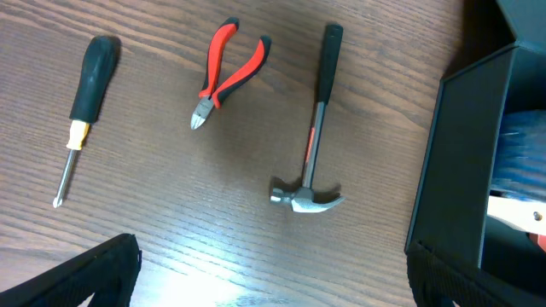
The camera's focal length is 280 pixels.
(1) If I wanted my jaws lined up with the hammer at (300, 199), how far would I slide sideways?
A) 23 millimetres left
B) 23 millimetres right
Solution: B
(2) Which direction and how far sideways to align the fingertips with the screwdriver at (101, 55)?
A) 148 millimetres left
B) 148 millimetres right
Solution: A
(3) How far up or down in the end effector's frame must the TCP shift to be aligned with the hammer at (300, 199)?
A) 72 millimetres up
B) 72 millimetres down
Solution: B
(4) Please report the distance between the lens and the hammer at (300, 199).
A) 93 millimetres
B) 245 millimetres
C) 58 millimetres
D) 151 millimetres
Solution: B
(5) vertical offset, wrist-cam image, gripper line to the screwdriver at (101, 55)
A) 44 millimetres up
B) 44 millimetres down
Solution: A
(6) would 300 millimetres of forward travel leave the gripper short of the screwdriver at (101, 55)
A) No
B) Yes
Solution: A
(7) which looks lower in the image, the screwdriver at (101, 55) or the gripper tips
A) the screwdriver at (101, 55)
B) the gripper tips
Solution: B
